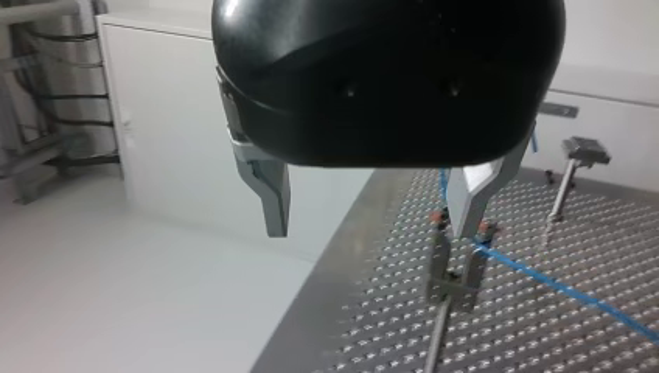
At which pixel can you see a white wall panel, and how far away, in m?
(193,140), 1.560 m

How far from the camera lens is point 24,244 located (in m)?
1.625

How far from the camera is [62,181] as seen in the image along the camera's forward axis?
202.4cm

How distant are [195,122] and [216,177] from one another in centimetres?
20.1

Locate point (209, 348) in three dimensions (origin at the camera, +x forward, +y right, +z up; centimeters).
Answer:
(129.0, -33.8, -41.3)

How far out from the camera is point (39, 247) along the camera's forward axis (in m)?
1.620

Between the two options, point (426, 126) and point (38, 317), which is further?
point (38, 317)

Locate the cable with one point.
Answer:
[549, 282]

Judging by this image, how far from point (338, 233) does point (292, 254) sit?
1141 millimetres

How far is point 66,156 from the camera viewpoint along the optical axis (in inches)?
78.16

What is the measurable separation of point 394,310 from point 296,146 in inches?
14.85

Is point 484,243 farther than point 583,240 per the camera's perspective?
No

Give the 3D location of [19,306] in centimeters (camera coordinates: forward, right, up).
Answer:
(137.7, -91.3, -32.0)

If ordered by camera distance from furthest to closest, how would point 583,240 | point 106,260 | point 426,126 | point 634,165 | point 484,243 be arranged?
point 106,260 → point 634,165 → point 583,240 → point 484,243 → point 426,126

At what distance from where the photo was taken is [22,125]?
1.847 m

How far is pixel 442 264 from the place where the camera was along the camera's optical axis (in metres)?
0.287

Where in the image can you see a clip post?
(451, 280)

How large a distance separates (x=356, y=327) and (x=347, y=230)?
0.520ft

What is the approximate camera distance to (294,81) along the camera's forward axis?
79 mm

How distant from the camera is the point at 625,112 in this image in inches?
44.14
